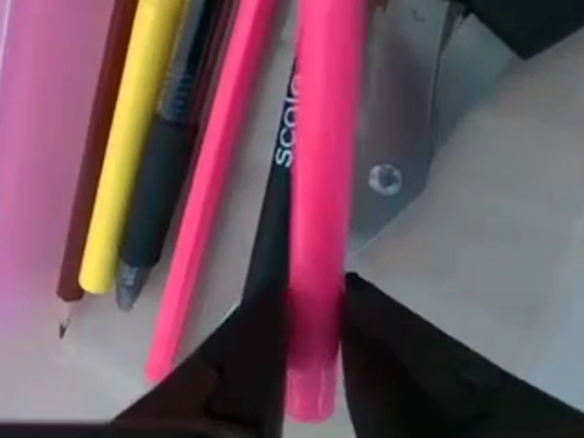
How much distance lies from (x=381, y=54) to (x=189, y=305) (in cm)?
7.5

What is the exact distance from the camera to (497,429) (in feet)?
0.191

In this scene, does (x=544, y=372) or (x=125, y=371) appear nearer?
(x=544, y=372)

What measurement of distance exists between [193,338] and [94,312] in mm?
32

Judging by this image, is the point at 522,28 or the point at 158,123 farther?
the point at 158,123

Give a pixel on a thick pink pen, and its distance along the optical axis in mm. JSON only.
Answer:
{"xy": [319, 85], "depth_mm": 90}

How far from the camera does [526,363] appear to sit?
0.119m

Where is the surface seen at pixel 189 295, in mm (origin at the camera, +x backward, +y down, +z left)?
(-142, 18, 25)

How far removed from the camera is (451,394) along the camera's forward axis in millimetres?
66

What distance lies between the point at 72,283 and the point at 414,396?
11.3cm

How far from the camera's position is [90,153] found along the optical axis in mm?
141

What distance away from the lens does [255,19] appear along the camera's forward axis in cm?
11.8

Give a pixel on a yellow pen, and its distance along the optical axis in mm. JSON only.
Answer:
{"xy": [145, 85], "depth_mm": 127}

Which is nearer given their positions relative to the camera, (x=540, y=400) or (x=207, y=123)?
(x=540, y=400)

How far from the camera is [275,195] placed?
0.115 metres

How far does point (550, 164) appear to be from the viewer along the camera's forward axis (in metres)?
0.109

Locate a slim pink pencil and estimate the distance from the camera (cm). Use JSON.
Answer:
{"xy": [235, 123], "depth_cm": 12.6}

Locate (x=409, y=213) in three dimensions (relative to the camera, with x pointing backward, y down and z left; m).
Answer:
(-0.122, -0.001, -0.023)

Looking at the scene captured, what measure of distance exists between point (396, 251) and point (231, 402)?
6.9 cm

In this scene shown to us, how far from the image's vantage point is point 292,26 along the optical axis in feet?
0.399
